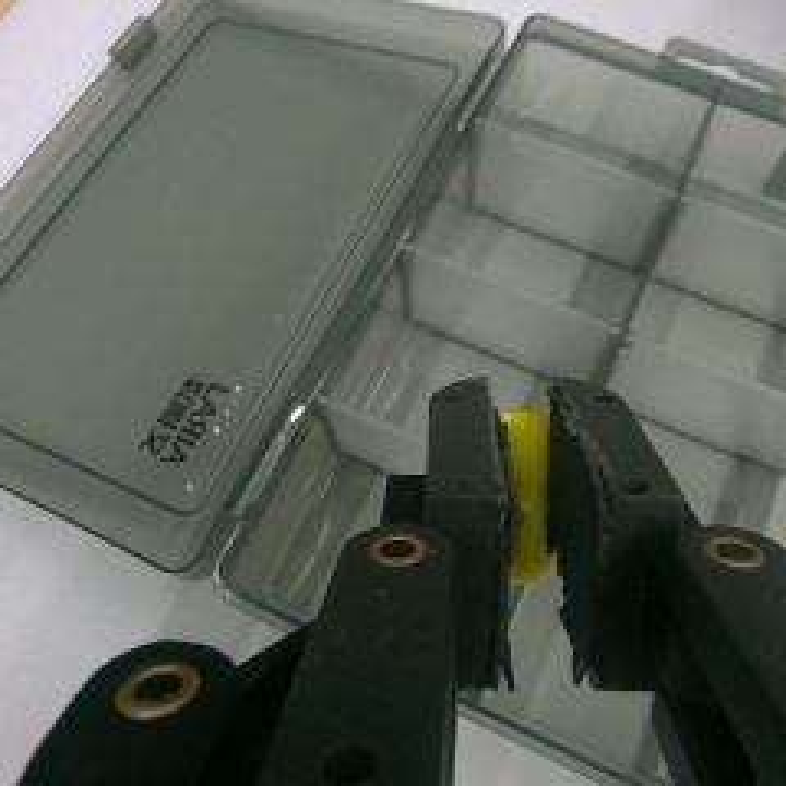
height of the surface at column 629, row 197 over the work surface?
approx. 35 millimetres
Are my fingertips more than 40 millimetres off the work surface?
yes
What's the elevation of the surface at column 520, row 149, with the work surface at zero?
approx. 38 millimetres
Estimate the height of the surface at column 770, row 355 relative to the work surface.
approx. 0 millimetres
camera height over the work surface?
approx. 207 millimetres
